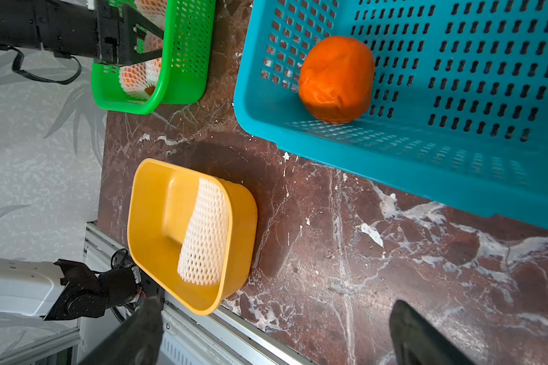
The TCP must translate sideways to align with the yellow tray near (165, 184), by 198mm to the left.
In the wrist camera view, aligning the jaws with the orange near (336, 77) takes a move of 52mm to the right and 58mm up.
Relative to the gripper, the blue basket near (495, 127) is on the right.
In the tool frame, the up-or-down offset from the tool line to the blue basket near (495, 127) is 25mm up.
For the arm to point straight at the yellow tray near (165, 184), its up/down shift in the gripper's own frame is 136mm down.
